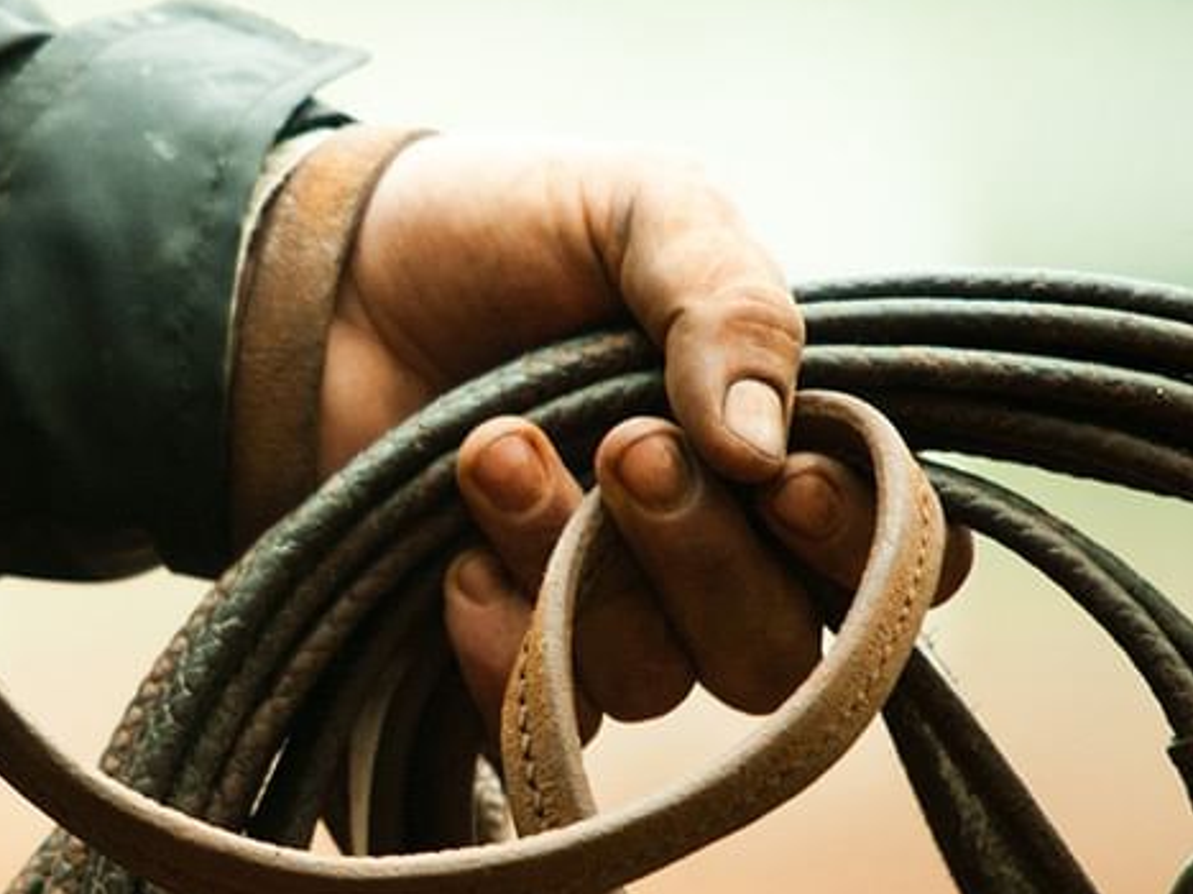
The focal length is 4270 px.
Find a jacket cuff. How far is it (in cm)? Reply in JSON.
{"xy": [295, 320], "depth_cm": 90.8}
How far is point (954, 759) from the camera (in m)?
0.855
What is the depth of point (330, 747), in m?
0.858
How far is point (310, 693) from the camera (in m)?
0.864
